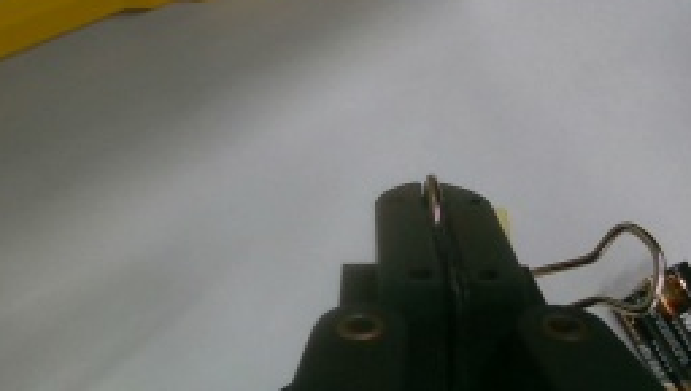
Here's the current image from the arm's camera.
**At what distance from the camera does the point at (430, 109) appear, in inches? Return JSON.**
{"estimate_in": 10.0}

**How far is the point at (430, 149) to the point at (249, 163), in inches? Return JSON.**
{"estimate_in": 3.0}

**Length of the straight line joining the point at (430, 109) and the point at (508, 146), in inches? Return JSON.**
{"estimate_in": 1.5}

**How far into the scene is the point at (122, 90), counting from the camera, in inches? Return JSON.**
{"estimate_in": 8.6}

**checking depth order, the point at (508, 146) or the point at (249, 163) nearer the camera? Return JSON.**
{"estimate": "point at (249, 163)"}

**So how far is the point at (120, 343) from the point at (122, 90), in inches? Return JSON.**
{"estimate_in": 3.6}

